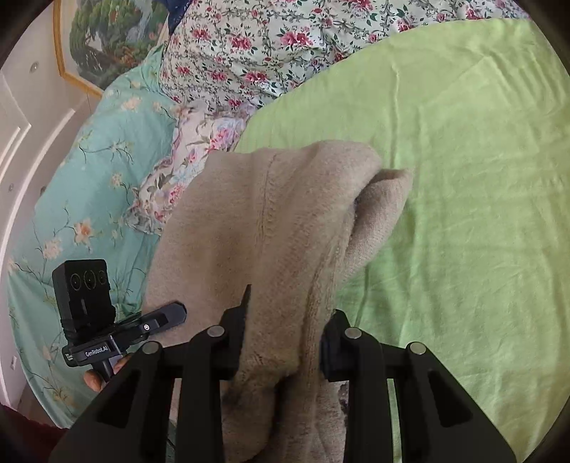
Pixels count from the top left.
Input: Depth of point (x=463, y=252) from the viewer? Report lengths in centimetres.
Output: ~10.9 centimetres
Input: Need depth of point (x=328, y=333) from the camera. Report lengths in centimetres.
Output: ~8.1 centimetres
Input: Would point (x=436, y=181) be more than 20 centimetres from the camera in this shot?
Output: no
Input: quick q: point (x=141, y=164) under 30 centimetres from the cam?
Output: no
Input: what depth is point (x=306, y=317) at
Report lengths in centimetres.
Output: ~8.2 centimetres
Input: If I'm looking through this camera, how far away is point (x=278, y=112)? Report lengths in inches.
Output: ~15.6 inches
